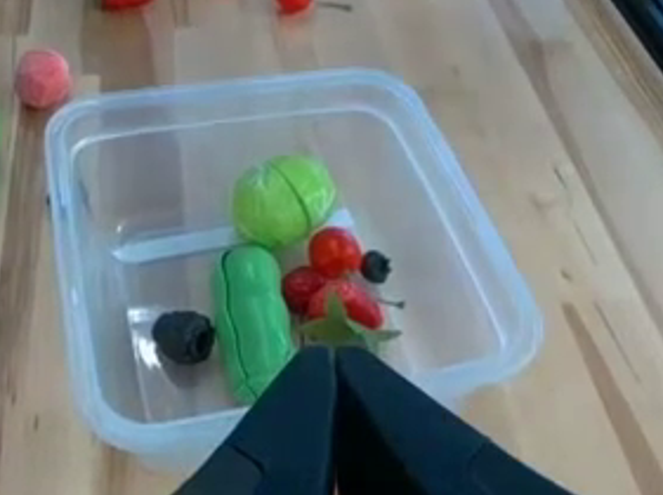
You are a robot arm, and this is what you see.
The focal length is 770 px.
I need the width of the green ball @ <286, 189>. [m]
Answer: 0.050 m
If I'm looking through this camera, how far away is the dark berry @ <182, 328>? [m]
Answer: 0.325 m
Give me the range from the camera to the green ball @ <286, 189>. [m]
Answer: 0.358 m
